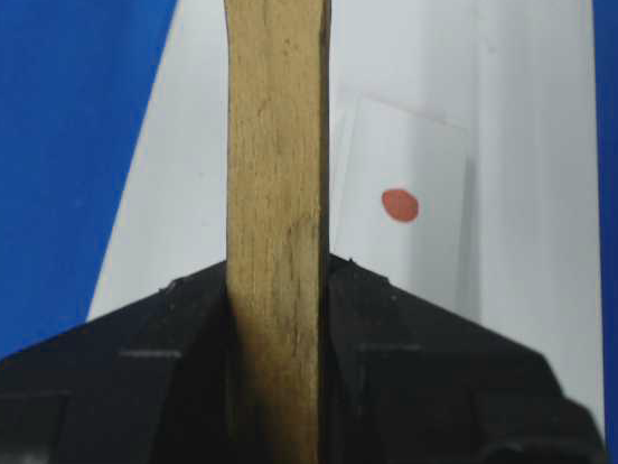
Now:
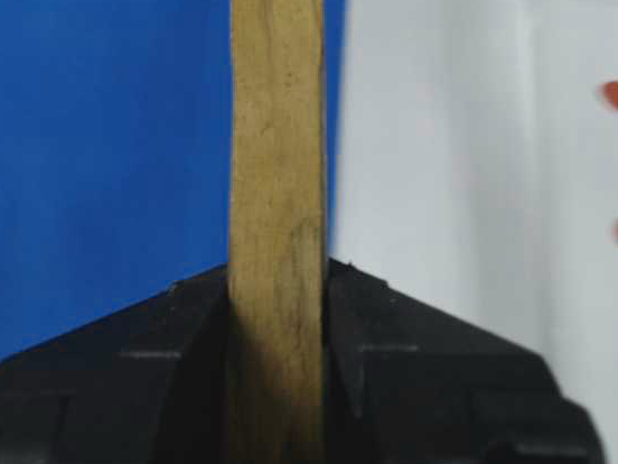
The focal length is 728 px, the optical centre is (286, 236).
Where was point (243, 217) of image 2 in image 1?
moved
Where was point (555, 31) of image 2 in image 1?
[357, 134]
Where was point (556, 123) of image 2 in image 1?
[340, 226]
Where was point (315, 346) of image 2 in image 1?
moved
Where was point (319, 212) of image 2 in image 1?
moved
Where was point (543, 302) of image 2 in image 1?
hidden
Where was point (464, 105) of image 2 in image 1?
hidden
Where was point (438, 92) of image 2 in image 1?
hidden
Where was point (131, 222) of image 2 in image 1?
out of view
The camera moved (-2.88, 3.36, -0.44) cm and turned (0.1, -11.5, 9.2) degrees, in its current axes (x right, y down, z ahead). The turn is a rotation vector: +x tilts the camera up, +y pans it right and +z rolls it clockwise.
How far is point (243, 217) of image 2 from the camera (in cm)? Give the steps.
Match in image 1: it moved, so can't triangulate
Depth by eye ~ 12.2 cm
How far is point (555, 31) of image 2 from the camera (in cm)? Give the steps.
Match in image 1: (357, 134)
Lens distortion: small
Without the rotation = (357, 134) rotated by (-0.1, 11.5, -9.2) degrees = (491, 109)
Shift in y = 109 - 31 = 78 px
Pixels from centre = 109 - 236 = -127 px
Depth = (focal length * move down - pixels from centre * move ahead) / shift = (728 * 3.36 - (-127) * (-0.44)) / 78 = (2446.08 - 55.88) / 78 = 2390.2 / 78 = 30.6 cm
